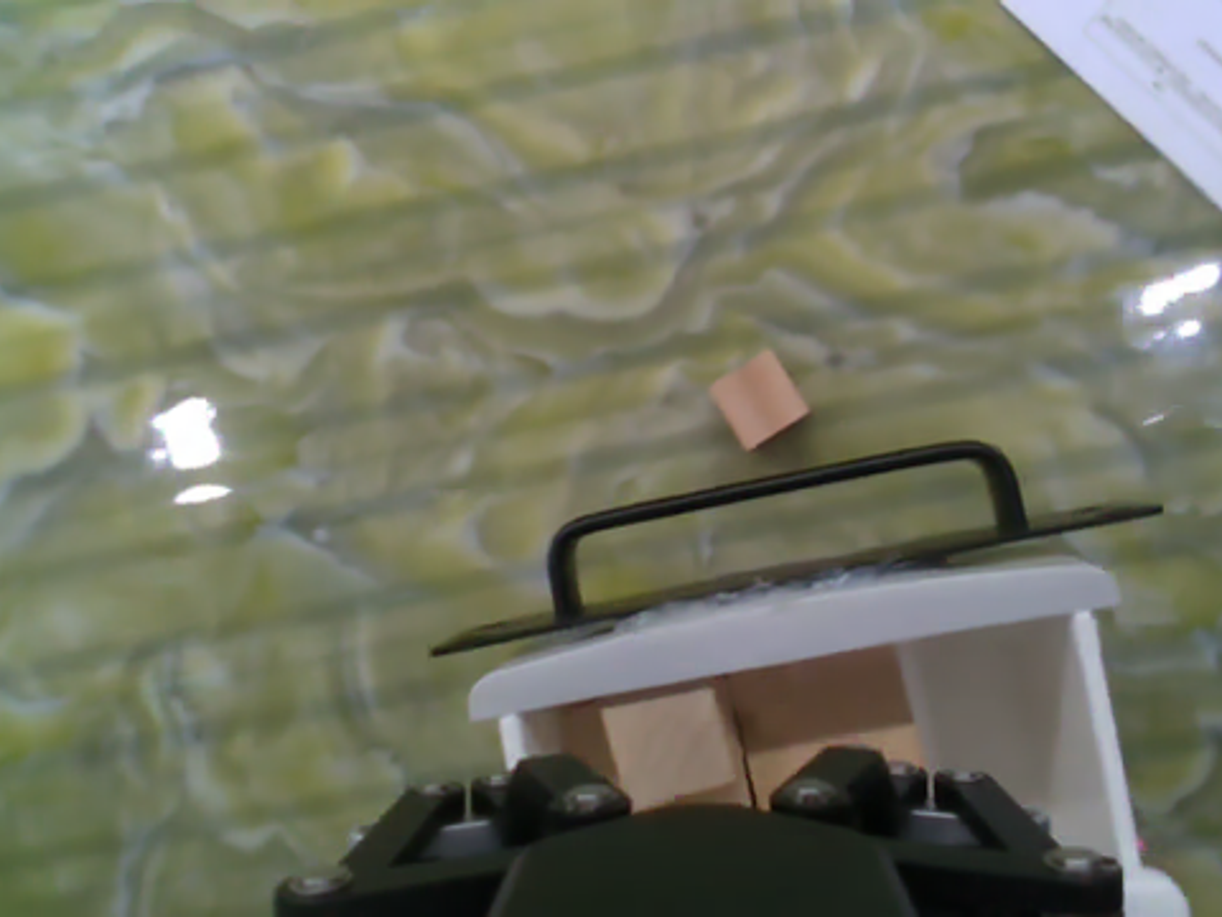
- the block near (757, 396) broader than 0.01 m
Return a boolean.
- true
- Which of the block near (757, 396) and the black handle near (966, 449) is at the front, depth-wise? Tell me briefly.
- The black handle.
